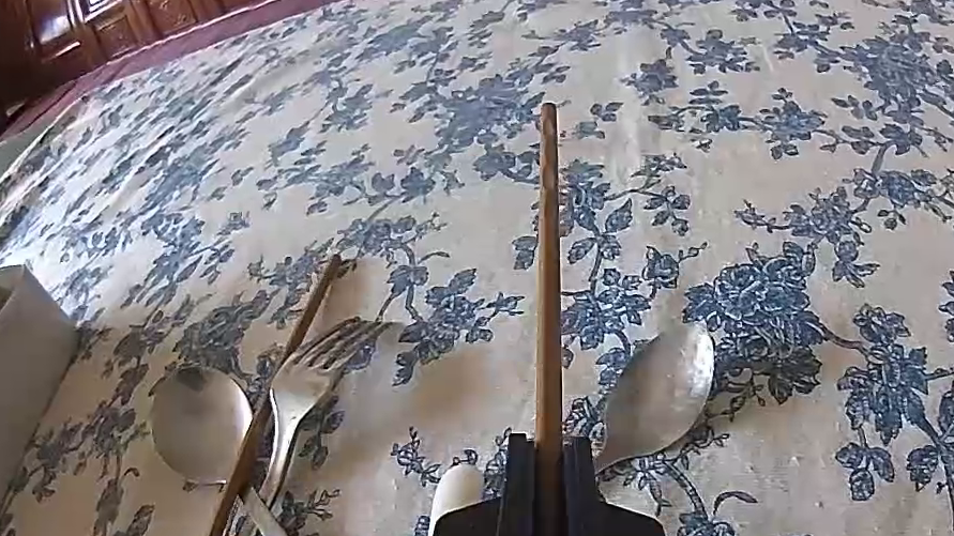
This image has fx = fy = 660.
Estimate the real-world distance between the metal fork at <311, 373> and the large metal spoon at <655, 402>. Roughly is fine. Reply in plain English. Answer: Close to 13 cm.
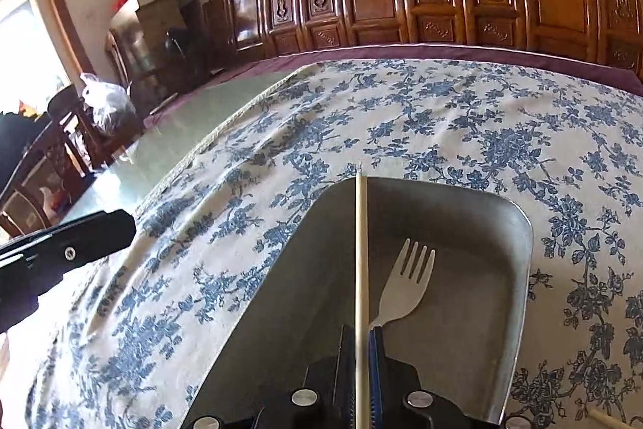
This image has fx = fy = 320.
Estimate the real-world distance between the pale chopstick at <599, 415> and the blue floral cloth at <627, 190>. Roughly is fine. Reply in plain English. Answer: Close to 21 cm.
